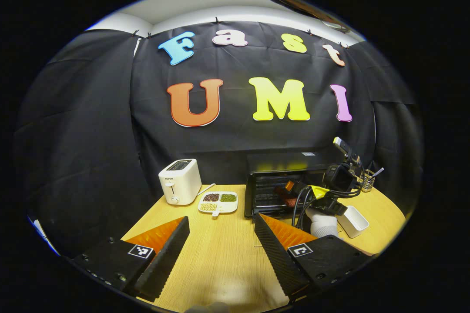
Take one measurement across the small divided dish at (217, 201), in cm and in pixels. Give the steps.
True size ≈ 14.6 cm
Edges: (198, 204), (237, 203)
Apparent size = √((237 − 198)² + (204 − 203)²) = 39 px
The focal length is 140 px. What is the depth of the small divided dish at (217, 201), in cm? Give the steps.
Depth = focal length × true size / apparent size = 140 × 14.6 / 39 = 52.4 cm
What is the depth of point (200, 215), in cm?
45.0
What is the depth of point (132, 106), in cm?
59.1
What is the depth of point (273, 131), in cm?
65.9
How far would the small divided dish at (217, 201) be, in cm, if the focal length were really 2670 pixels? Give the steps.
Depth = focal length × true size / apparent size = 2670 × 14.6 / 39 = 999.5 cm
